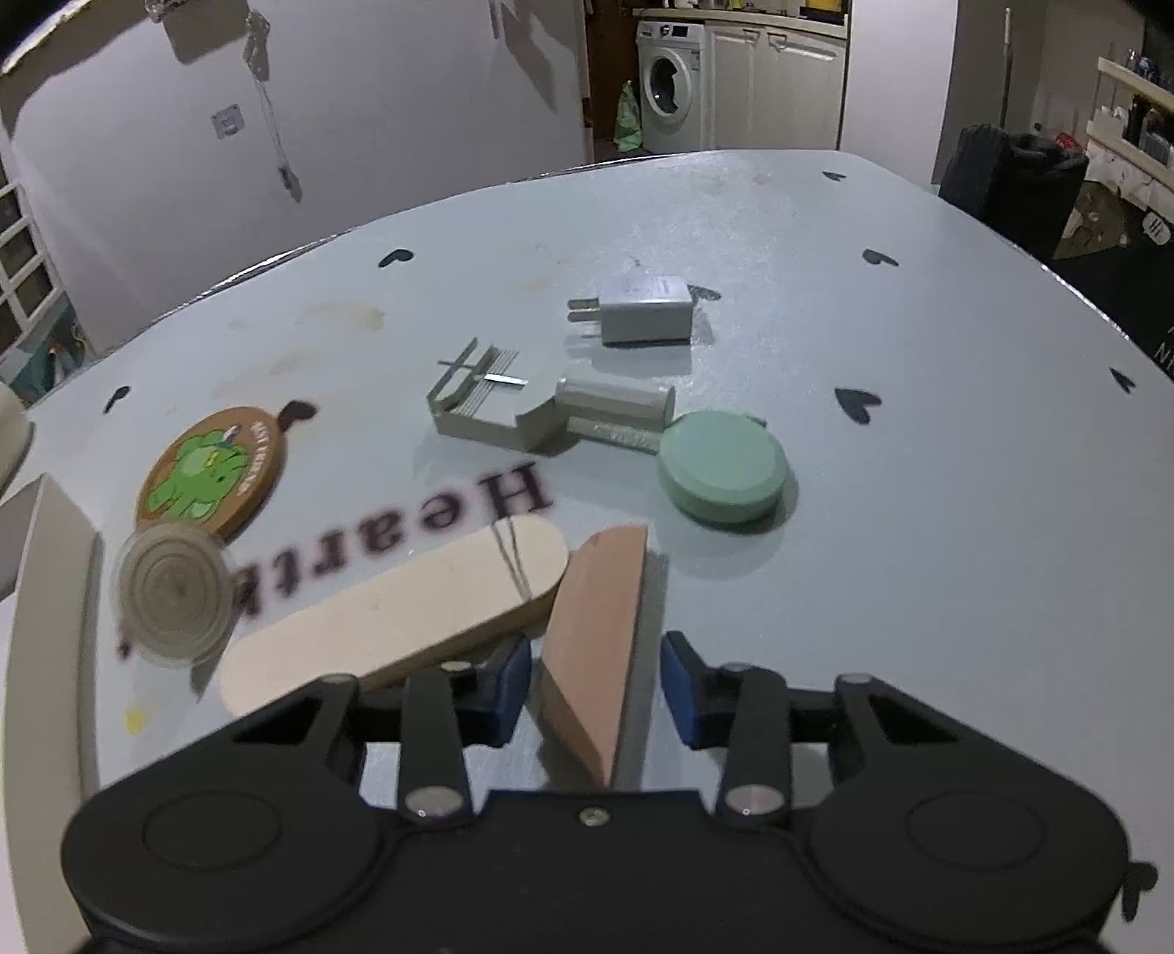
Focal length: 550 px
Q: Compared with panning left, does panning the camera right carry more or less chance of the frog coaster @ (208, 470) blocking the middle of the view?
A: less
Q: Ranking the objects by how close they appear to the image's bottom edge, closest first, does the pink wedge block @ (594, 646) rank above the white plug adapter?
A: yes
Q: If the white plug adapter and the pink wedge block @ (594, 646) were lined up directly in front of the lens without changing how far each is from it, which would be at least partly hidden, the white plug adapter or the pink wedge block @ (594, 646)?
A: the white plug adapter
